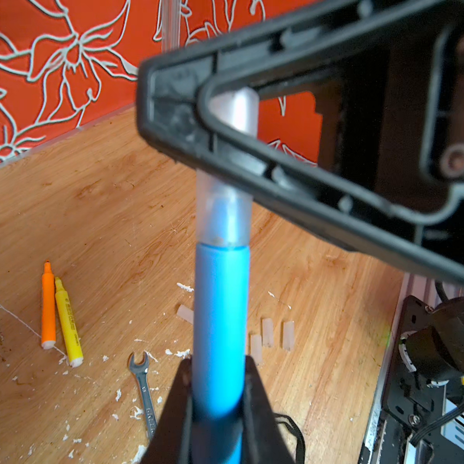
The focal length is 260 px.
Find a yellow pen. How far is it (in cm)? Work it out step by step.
Pixel: (62, 295)
Endpoints: (56, 276), (78, 366)
Span in the image = sqrt((78 - 56)^2 + (366 - 276)^2) = 93 px
Physical span: about 12.3 cm
Depth = focal length * physical span / span in the image = 260 * 12.3 / 93 = 34.4 cm
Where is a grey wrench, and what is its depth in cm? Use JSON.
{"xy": [139, 369], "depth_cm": 32.9}
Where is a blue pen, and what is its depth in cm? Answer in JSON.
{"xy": [224, 434], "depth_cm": 6.5}
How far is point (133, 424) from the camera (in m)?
0.30
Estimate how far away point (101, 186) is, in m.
0.50
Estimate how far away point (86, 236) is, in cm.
43.4
